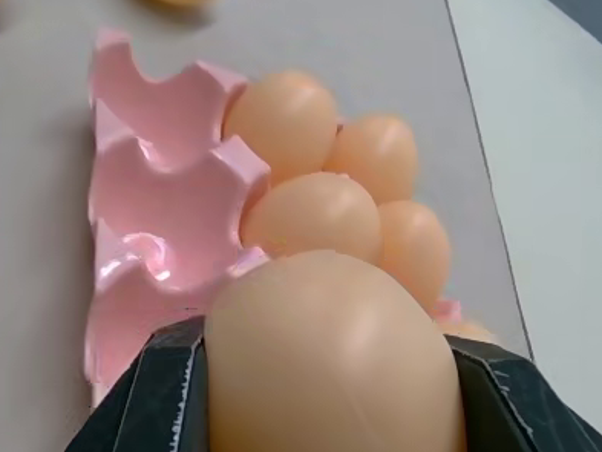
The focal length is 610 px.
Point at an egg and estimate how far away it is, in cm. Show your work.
Pixel: (336, 412)
Endpoints: (210, 422), (461, 411)
Span in the image = sqrt((461 - 210)^2 + (422 - 411)^2) = 251 px
True span: about 3.4 cm
Depth = focal length * true span / span in the image = 610 * 3.4 / 251 = 8.3 cm
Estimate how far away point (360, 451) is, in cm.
7.5
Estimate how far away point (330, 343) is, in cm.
7.8
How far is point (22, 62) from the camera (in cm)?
20.7
